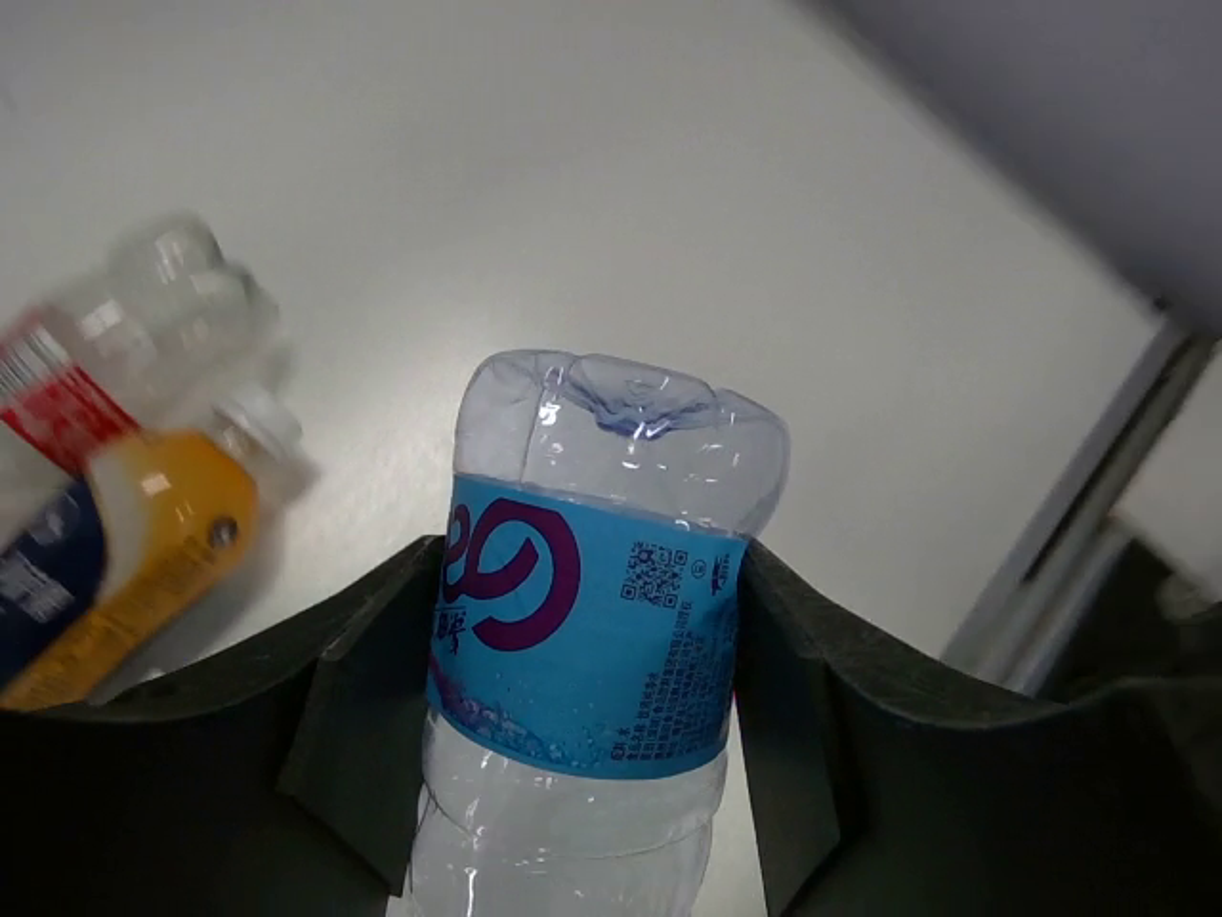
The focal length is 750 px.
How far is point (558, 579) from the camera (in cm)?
10.9
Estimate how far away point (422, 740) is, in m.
0.122
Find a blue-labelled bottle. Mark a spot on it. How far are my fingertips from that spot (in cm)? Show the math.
Where the fingertips would meet: pixel (586, 551), depth ≈ 14.9 cm
Blue-labelled bottle: pixel (617, 482), depth ≈ 11.4 cm
Ahead = object depth - fingertip depth = 11.4 - 14.9 = -3.5 cm
Right of the fingertips ≈ 0.6 cm
Down from the fingertips ≈ -1.4 cm
Straight-line distance = √(ahead² + right² + down²) = √((-3.5)² + 0.6² + (-1.4)²) = 3.8 cm
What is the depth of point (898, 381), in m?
0.406
